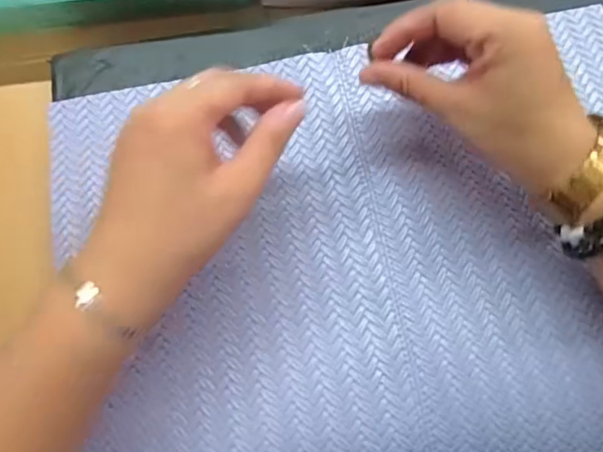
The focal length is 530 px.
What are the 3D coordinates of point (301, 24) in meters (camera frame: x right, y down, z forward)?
(0.000, -0.146, 0.371)

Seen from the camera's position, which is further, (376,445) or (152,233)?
(376,445)

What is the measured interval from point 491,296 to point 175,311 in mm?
188

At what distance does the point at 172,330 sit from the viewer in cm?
31.6

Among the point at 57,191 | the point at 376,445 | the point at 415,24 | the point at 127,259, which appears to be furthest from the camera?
the point at 57,191

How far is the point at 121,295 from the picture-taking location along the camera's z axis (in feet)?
0.772

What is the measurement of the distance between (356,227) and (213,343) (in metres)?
0.110

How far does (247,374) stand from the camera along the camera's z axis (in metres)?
0.309

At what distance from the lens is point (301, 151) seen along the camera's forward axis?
1.123ft

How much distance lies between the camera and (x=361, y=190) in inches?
13.20

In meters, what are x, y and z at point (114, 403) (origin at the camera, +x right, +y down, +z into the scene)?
(-0.103, 0.097, 0.304)

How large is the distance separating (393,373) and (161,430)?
13.1 cm

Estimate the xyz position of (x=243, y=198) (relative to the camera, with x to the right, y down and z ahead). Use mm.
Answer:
(-28, -14, 260)

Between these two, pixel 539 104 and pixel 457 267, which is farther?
pixel 457 267

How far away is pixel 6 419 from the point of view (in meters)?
0.221

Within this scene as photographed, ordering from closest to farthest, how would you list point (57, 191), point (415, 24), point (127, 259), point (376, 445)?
point (127, 259)
point (415, 24)
point (376, 445)
point (57, 191)

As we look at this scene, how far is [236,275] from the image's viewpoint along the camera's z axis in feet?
1.061

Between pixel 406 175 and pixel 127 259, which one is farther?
pixel 406 175

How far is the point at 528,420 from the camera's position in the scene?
30.5 cm

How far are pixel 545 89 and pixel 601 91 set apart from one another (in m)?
0.128

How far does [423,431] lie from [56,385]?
0.189m

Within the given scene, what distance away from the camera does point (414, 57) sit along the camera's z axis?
12.02 inches
